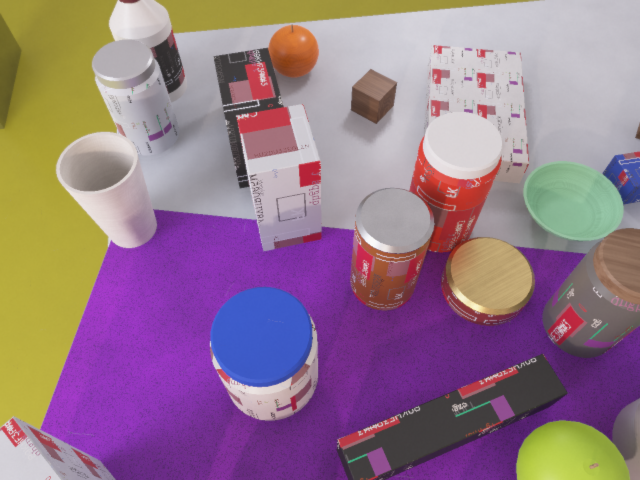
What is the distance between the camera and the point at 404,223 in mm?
460

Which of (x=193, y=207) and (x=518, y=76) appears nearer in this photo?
(x=193, y=207)

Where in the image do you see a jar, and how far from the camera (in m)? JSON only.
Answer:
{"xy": [136, 95], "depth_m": 0.572}

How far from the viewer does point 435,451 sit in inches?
17.29

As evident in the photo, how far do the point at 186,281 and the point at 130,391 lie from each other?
0.119 m

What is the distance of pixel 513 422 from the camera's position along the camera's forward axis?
19.23 inches

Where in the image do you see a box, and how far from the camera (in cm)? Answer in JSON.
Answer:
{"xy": [283, 175], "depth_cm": 48.6}

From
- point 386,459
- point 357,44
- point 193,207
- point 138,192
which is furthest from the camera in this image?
point 357,44

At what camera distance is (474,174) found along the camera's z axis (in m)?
0.472

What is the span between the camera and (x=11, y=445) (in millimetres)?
337

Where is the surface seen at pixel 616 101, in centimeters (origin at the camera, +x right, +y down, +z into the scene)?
(37.3, -17.4, 69.8)

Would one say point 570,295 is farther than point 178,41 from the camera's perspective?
No

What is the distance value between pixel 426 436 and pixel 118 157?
0.386 metres

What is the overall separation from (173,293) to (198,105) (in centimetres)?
26.2

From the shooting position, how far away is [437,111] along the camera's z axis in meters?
0.641

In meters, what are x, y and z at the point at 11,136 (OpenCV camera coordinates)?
(-0.896, -0.300, 1.611)

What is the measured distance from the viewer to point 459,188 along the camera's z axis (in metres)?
0.484

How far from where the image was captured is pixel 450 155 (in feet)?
1.554

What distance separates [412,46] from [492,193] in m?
0.255
